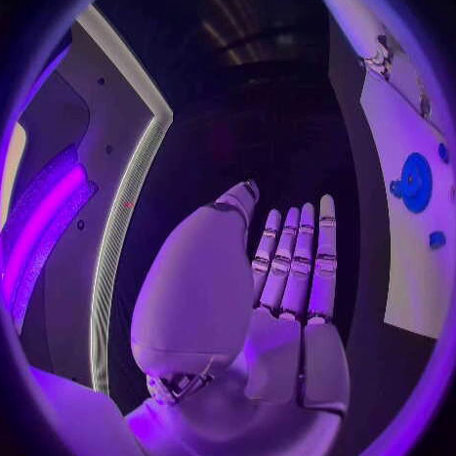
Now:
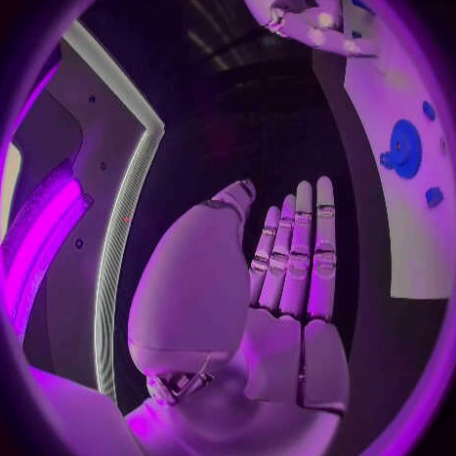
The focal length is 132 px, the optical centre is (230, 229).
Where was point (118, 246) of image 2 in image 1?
[118, 235]
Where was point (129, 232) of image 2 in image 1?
[131, 219]
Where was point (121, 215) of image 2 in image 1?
[124, 201]
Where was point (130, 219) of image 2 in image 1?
[132, 207]
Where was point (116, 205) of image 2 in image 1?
[119, 191]
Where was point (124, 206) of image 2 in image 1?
[127, 192]
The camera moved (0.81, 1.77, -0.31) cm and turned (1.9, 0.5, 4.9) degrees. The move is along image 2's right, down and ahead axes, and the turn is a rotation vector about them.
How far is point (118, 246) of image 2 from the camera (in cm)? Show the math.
Same point in image 1: (118, 235)
Lens distortion: too large to triangulate
Depth ~ 106.7 cm
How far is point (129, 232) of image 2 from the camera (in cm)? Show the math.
Same point in image 1: (131, 219)
Lens distortion: too large to triangulate
Depth ~ 114.8 cm
